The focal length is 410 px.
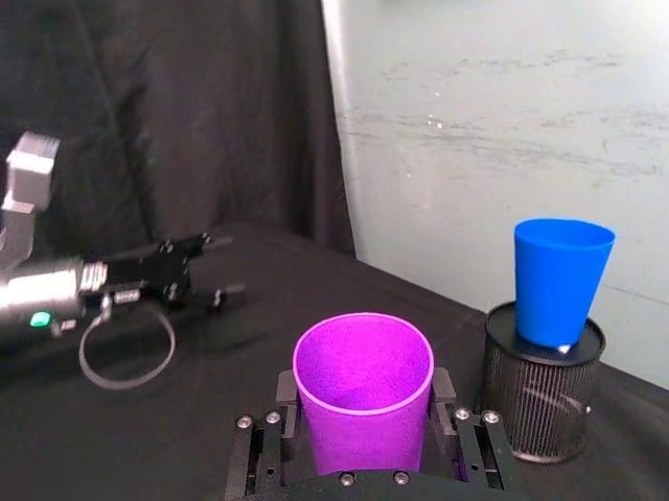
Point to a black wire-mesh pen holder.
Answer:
(541, 391)

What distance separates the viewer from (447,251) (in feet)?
2.912

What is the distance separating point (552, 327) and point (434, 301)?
26.5cm

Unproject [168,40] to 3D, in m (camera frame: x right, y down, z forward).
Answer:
(-0.304, -0.390, 0.753)

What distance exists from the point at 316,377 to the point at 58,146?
11.43 inches

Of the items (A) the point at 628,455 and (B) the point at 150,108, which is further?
(B) the point at 150,108

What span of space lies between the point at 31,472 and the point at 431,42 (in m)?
0.840

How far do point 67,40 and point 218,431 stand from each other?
2.250ft

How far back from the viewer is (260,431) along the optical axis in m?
0.139

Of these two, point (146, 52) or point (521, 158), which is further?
point (146, 52)

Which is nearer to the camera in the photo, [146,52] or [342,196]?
[146,52]

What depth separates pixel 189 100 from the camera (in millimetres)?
802

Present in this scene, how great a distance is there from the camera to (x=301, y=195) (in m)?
0.980

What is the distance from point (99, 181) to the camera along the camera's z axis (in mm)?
759

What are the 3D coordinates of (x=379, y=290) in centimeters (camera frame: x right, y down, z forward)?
(6.6, 5.6, 58.7)

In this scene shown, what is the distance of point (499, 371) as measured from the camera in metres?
0.303

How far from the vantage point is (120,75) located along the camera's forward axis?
72.9cm

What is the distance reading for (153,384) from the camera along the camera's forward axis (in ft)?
1.418
